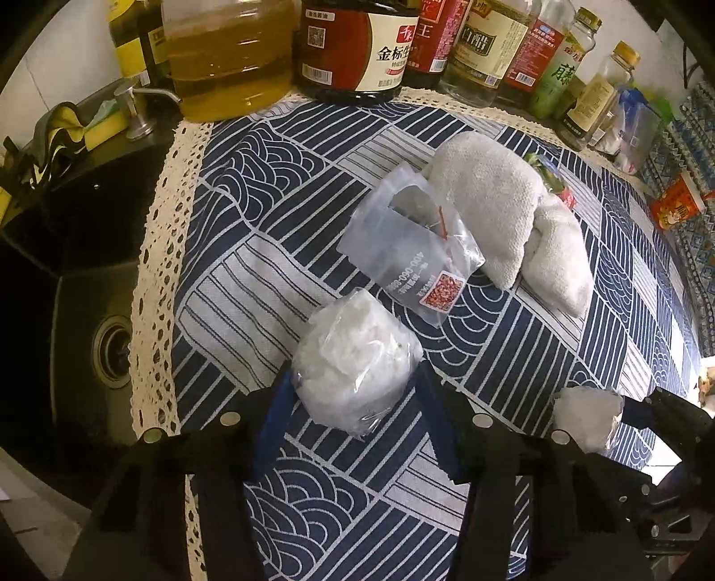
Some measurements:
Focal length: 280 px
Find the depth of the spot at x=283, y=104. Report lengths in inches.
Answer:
roughly 7.7 inches
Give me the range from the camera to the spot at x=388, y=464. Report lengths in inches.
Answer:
roughly 4.9 inches
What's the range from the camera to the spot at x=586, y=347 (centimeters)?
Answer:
roughly 16.1 centimeters
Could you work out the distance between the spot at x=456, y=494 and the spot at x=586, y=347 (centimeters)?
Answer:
roughly 14.9 centimeters
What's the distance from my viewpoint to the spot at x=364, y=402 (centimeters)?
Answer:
roughly 9.7 centimeters
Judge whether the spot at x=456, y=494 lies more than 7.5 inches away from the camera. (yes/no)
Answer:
no
